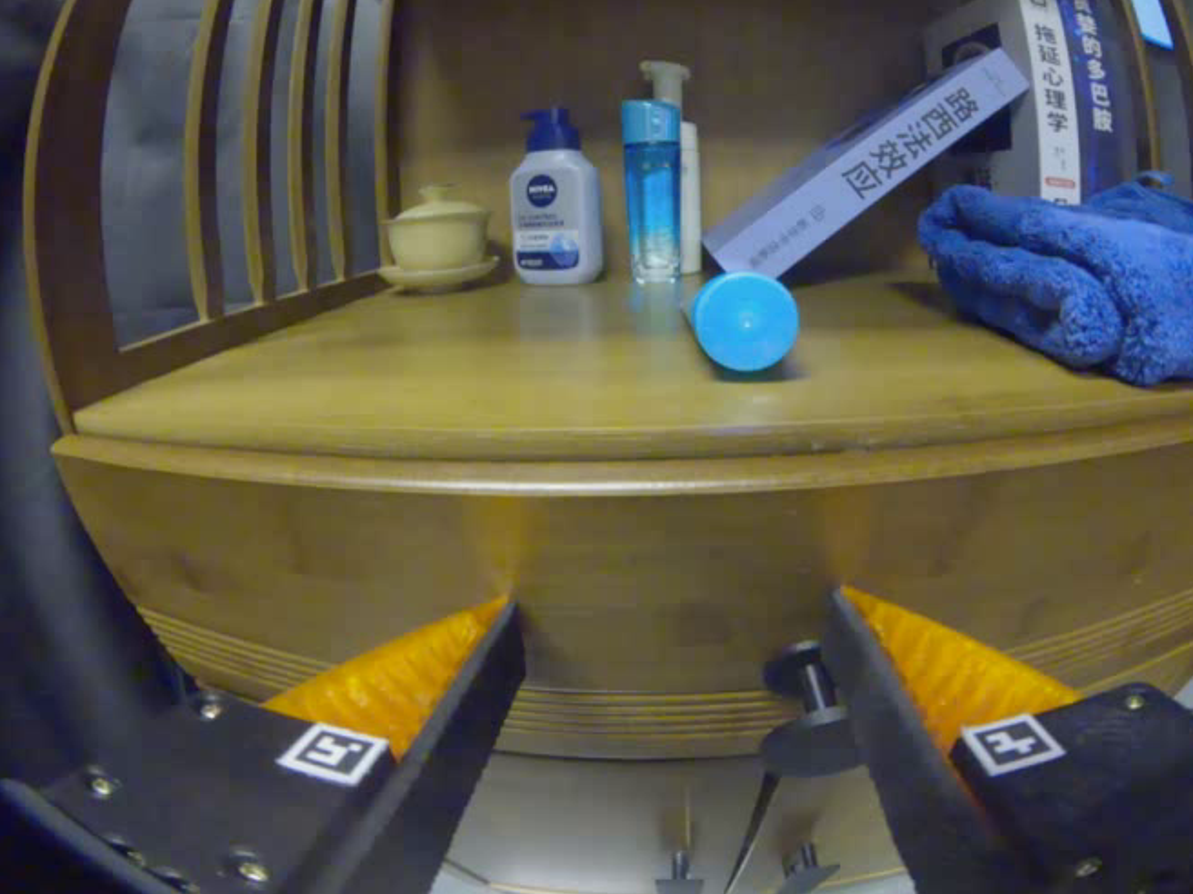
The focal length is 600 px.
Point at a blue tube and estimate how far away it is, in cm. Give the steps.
Position in the image: (742, 322)
Endpoints: (691, 323), (799, 323)
Apparent size = 799 - 691 = 108 px
Real size ~ 3.2 cm
Distance = focal length * real size / apparent size = 600 * 3.2 / 108 = 17.8 cm
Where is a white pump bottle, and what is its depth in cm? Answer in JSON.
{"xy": [557, 211], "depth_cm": 37.8}
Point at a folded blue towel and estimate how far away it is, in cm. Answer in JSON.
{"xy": [1130, 284], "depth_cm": 14.6}
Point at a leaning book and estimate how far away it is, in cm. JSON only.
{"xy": [868, 166], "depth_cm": 30.1}
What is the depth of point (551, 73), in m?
0.42
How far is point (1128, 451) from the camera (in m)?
0.14
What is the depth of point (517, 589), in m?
0.14
